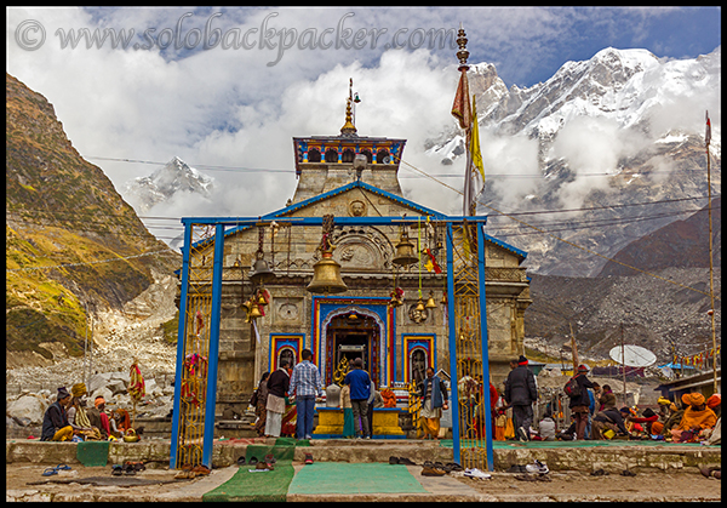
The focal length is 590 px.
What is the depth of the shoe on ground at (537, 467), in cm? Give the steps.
Endpoints: (524, 467), (549, 469)
Real size ≈ 36.8 cm
Apparent size = √((549 - 524)² + (469 - 467)²) = 25 px
Distance = focal length × real size / apparent size = 590 × 36.8 / 25 = 868.5 cm
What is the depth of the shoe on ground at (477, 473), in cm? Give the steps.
Endpoints: (463, 472), (491, 475)
Real size ≈ 39.5 cm
Apparent size = √((491 - 463)² + (475 - 472)²) = 28 px
Distance = focal length × real size / apparent size = 590 × 39.5 / 28 = 832.3 cm
